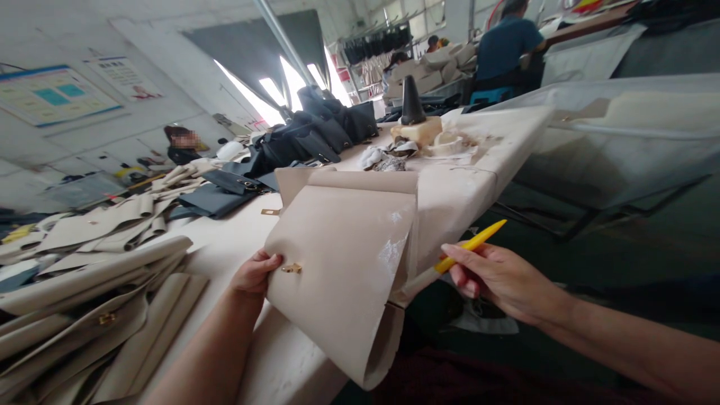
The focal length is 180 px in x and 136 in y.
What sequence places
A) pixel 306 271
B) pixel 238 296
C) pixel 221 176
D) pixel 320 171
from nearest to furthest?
pixel 306 271 → pixel 238 296 → pixel 320 171 → pixel 221 176

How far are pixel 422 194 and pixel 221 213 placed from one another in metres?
0.687

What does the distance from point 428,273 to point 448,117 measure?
688 mm

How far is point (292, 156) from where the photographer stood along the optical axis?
92.7cm

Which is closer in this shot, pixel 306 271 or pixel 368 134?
pixel 306 271

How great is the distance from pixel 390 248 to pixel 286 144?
868 millimetres

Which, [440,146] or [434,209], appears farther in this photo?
[440,146]

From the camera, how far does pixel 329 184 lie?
309 millimetres

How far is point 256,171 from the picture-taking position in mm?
884

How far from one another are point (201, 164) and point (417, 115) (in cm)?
190.6

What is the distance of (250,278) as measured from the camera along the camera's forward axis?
0.255m

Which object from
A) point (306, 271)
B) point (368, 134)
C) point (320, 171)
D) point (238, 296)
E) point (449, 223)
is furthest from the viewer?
point (368, 134)

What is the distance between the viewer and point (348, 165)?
0.698 meters

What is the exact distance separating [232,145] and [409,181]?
179.7 cm

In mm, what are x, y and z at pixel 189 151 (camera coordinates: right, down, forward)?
(-2010, -812, 2074)

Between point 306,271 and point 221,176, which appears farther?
point 221,176

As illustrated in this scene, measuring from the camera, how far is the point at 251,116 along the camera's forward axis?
415.4cm

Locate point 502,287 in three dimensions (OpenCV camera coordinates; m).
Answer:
(0.127, 0.101, 0.165)

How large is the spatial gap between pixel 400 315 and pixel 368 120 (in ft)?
3.062

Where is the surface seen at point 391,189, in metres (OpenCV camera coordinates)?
(0.044, -0.032, 0.282)

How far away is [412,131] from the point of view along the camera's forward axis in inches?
19.94

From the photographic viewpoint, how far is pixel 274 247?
260 mm

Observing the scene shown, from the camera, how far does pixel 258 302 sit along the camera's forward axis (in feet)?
0.866
